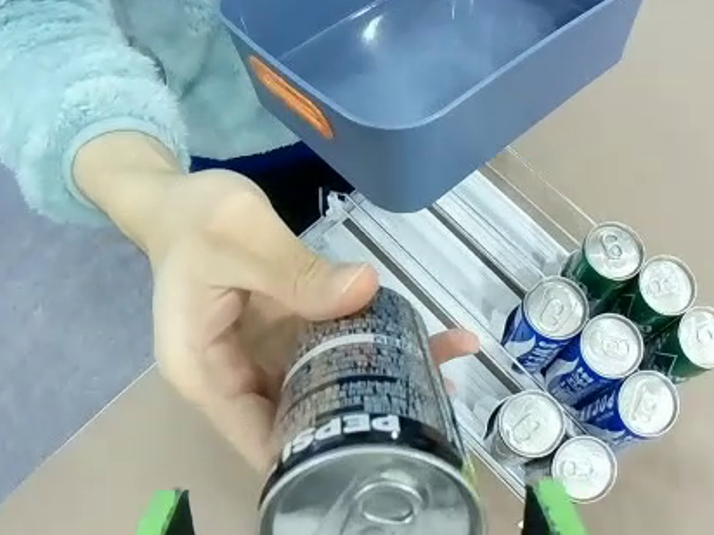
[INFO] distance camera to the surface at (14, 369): 1.558 meters
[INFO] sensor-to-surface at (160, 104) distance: 0.320 meters
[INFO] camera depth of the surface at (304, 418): 0.158 meters
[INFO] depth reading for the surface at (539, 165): 0.676 meters
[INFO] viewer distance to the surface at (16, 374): 1.550 meters
